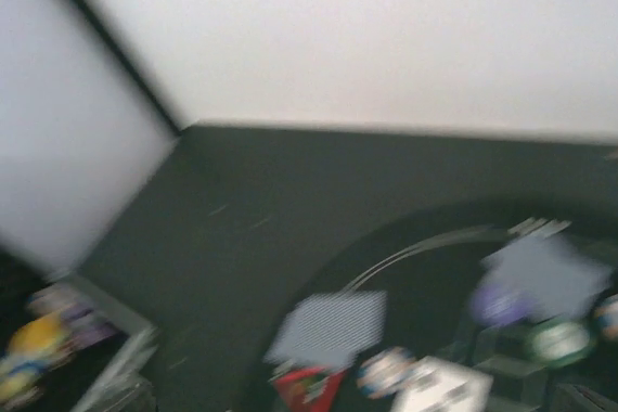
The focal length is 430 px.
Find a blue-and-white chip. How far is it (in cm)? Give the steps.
Position in the image: (384, 373)
Edge pixels: (360, 388), (414, 357)
Apparent size = sqrt((414 - 360)^2 + (388 - 357)^2) = 62 px
True size ≈ 5.7 cm
Depth = focal length * true size / apparent size = 430 * 5.7 / 62 = 39.5 cm
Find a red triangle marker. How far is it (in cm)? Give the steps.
Position in the image: (307, 389)
Edge pixels: (288, 407), (339, 372)
Apparent size = sqrt((339 - 288)^2 + (407 - 372)^2) = 62 px
True size ≈ 6.0 cm
Depth = focal length * true size / apparent size = 430 * 6.0 / 62 = 41.6 cm
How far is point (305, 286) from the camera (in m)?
0.479
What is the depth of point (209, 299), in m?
0.514
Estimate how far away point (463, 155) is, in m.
0.516
